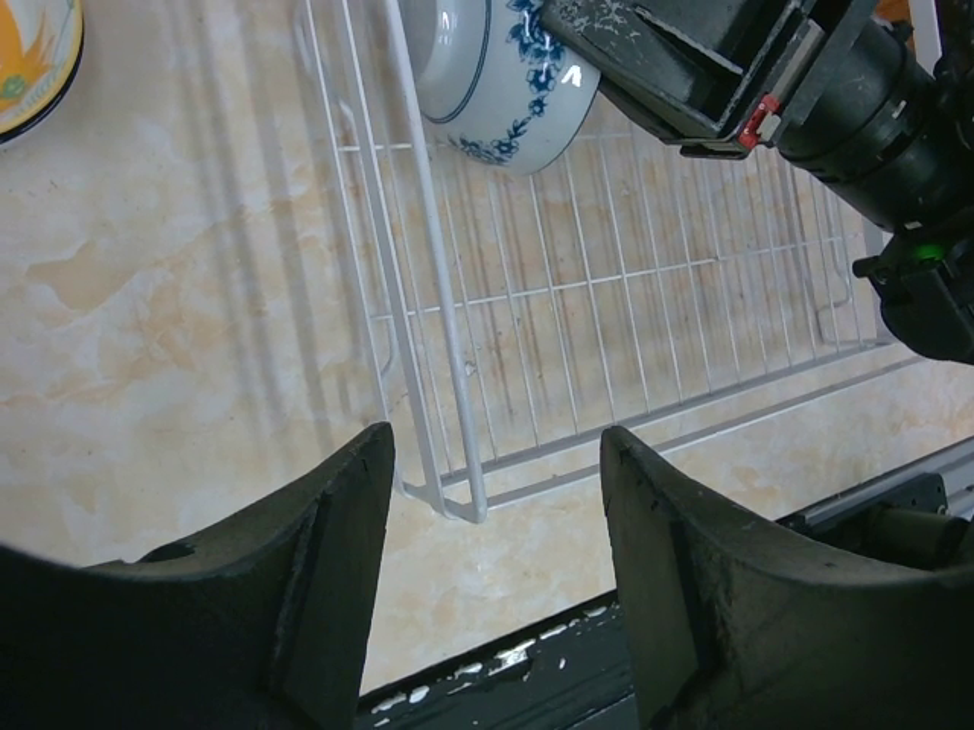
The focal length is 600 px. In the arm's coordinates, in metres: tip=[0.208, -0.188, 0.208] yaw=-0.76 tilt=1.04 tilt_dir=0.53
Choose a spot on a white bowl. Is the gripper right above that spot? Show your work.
White bowl: pixel (506, 95)
Where the gripper would land: (351, 435)
Error right in the image ≈ 0.030 m
Error up in the image ≈ 0.132 m
Image right, in the arm's axes = (cos(yaw), sin(yaw)) = (cos(-0.76), sin(-0.76)) = (0.725, -0.689)
Image up, in the arm's axes = (-sin(yaw), cos(yaw)) = (0.689, 0.725)
Move = error right * image right + error up * image up = 0.030 * (0.725, -0.689) + 0.132 * (0.689, 0.725) = (0.113, 0.075) m
Target = tip + move = (0.208, -0.188) + (0.113, 0.075) = (0.321, -0.113) m
Distance to move = sqrt(0.113^2 + 0.075^2) = 0.136 m
Lined up (within 0.02 m)? 0.136 >= 0.02, so no
